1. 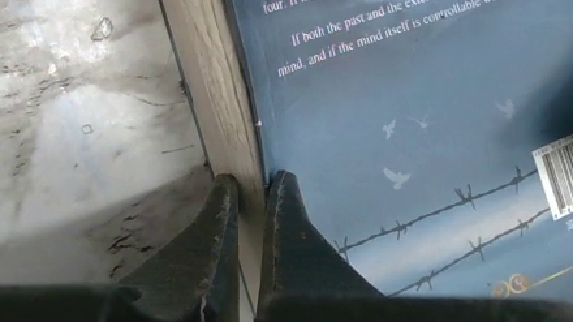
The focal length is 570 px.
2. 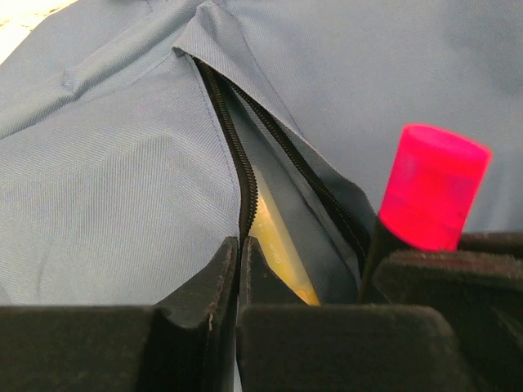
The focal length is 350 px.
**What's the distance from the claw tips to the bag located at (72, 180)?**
9.9 cm

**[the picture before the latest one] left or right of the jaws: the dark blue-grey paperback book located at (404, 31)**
right

